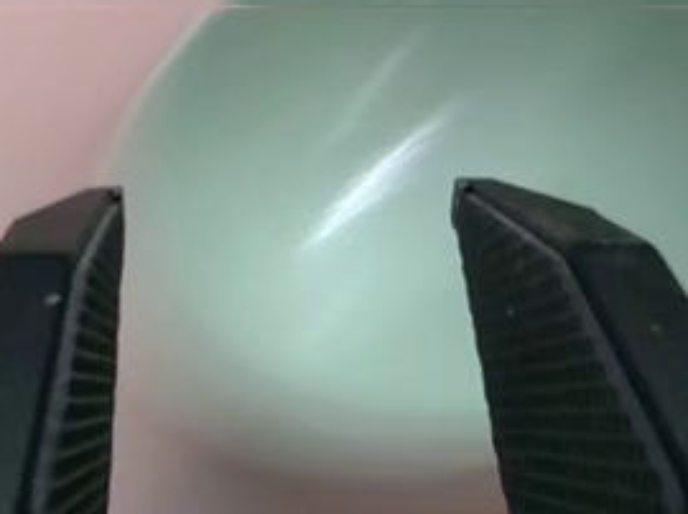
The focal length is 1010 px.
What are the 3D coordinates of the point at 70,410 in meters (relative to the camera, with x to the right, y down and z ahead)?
(-0.018, 0.010, 0.066)

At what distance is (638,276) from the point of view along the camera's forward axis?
7.9 cm

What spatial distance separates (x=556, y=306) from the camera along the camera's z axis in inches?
3.17

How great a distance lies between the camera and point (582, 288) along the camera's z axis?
0.256 ft

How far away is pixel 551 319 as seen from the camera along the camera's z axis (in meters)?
0.082

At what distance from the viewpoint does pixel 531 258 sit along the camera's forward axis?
86mm

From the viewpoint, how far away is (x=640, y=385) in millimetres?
70

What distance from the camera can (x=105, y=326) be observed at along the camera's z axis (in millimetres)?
83

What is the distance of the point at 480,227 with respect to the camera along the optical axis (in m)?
0.101

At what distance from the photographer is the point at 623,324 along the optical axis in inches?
2.94
